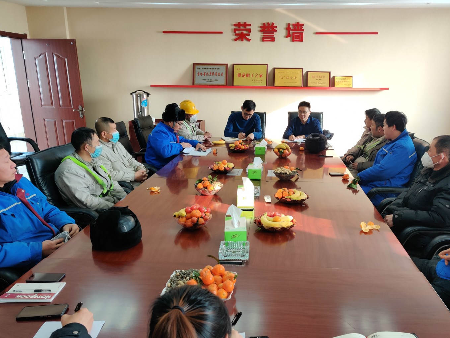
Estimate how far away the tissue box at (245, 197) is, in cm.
294.5
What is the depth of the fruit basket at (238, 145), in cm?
484.5
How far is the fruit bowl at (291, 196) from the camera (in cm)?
299.5
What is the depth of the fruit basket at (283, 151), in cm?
463.9
